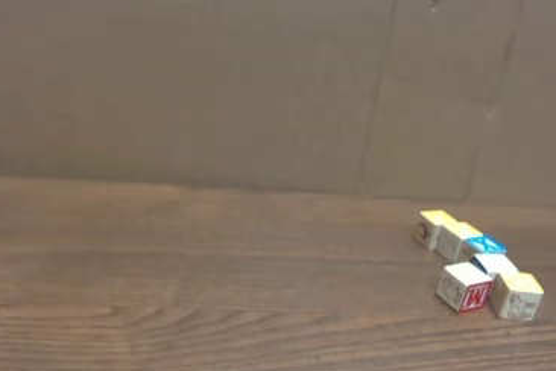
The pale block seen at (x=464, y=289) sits 16.5 in from the camera.
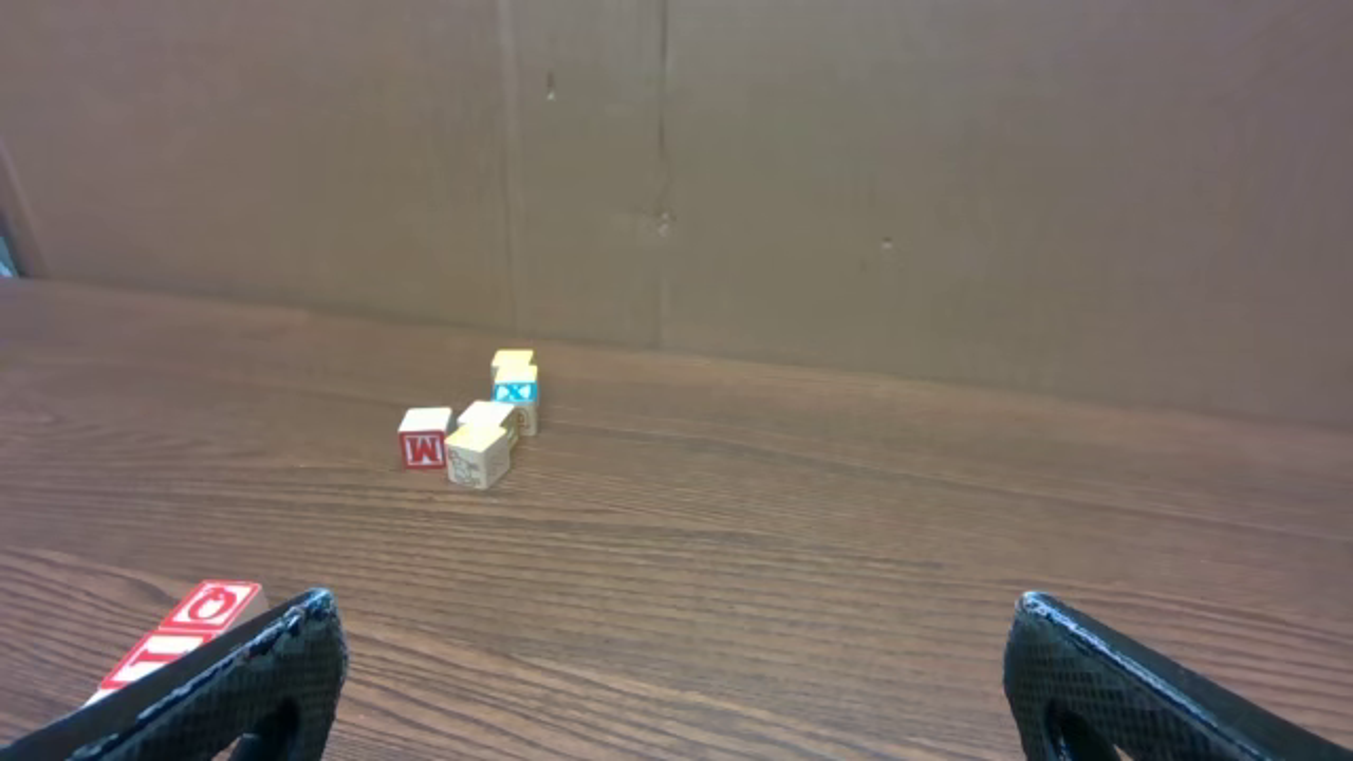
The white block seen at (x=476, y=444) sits 17.1 in from the camera.
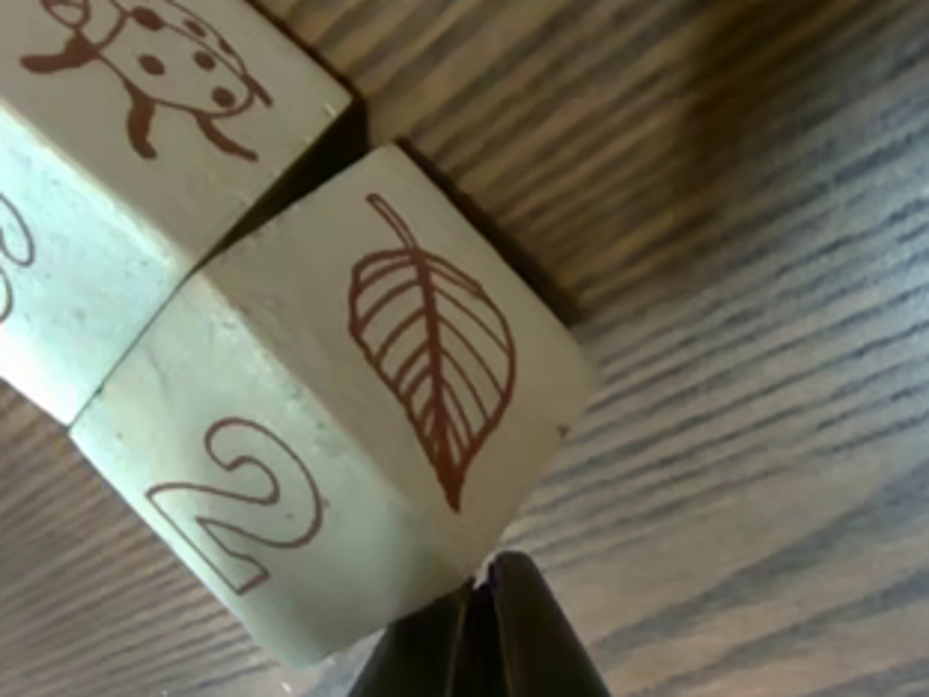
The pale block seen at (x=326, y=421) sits 2.9 in from the camera.
